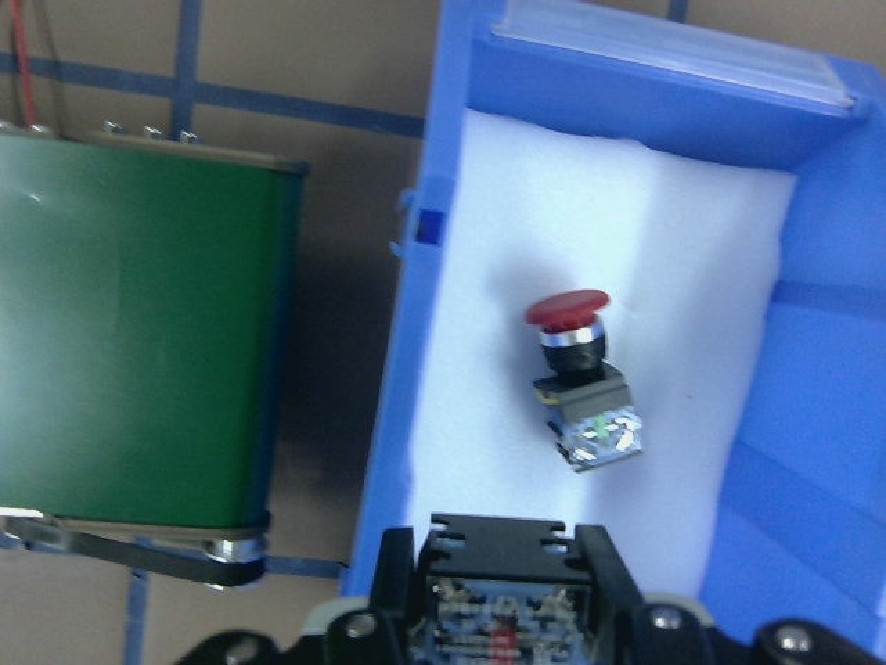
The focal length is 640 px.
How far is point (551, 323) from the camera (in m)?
0.280
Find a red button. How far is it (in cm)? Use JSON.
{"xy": [571, 311], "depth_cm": 27.6}
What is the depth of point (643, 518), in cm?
33.1
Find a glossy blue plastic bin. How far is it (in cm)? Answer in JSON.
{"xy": [800, 527], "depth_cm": 27.6}
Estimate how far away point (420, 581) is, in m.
0.140
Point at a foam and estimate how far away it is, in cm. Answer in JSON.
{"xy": [555, 211], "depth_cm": 30.3}
